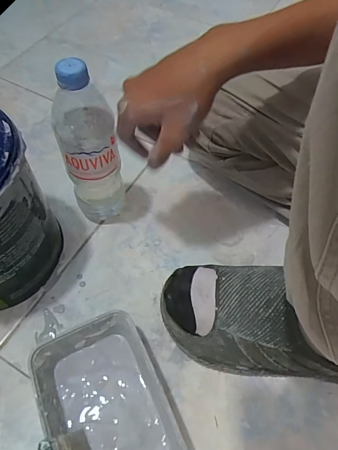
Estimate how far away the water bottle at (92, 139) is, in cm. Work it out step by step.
Edges: (62, 58), (114, 215)
Actual size: about 20.2 cm
Apparent size = sqrt((114 - 62)^2 + (215 - 58)^2) = 165 px
Focal length: about 350 px
Depth = focal length * actual size / apparent size = 350 * 20.2 / 165 = 42.8 cm
